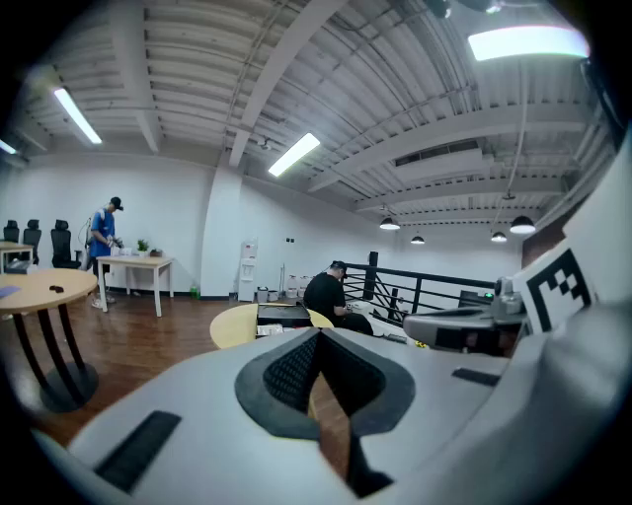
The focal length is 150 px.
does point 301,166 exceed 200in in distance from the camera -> no
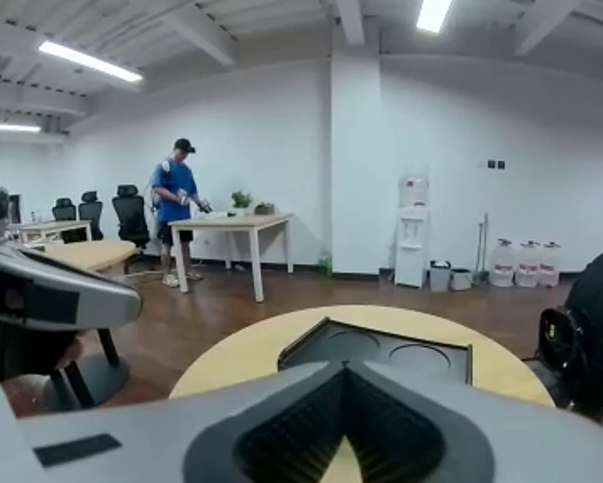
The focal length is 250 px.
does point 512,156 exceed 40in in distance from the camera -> yes
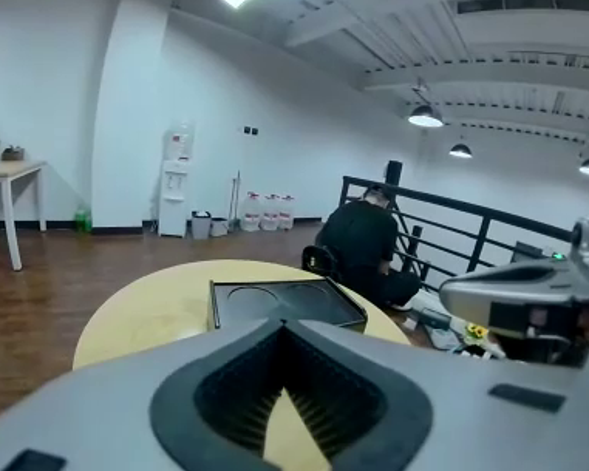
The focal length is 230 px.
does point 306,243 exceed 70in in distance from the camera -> yes
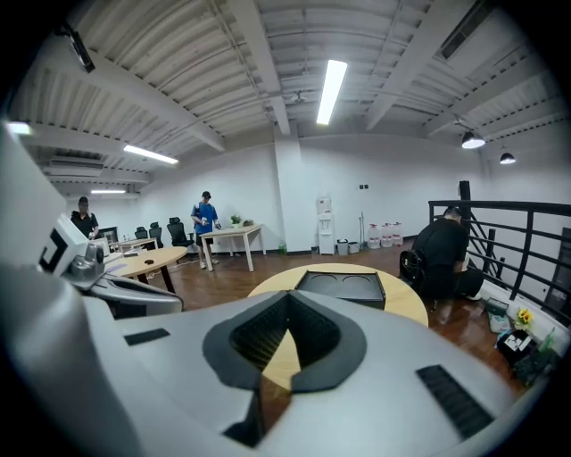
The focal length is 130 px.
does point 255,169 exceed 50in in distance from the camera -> yes
